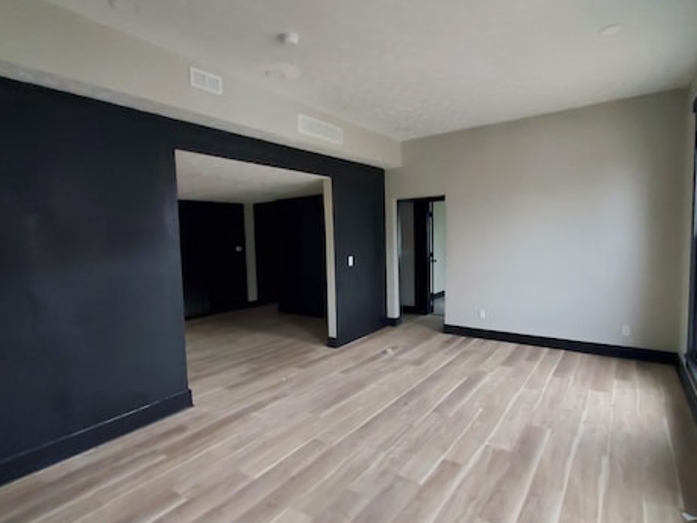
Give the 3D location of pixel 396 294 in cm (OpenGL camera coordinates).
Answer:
(78, -54, -619)

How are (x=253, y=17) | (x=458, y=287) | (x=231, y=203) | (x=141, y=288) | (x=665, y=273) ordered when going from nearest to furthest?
(x=253, y=17)
(x=141, y=288)
(x=665, y=273)
(x=458, y=287)
(x=231, y=203)

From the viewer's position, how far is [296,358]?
15.4 ft

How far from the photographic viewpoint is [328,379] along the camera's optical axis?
395 centimetres

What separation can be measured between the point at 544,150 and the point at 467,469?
12.8ft

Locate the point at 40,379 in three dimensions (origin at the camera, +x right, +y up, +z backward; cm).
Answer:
(-201, -77, -251)

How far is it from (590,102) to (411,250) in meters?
3.54

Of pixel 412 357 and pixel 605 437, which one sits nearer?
pixel 605 437

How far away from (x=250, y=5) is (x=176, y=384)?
2950mm

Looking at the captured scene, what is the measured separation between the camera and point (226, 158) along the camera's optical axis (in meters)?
3.67

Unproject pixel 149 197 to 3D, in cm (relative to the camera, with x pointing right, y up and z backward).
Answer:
(-161, 52, -309)

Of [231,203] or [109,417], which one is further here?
[231,203]

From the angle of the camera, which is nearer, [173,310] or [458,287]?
[173,310]

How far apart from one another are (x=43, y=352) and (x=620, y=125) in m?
5.76

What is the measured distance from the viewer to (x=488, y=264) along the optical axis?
17.2ft

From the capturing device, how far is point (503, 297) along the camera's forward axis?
5.15m

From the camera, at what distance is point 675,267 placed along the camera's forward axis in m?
4.09

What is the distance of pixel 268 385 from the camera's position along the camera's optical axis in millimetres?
3835

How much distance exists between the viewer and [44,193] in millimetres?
2519

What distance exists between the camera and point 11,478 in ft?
7.81

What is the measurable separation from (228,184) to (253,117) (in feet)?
5.77

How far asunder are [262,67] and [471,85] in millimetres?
1969

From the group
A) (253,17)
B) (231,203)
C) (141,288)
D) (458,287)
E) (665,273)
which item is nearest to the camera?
(253,17)
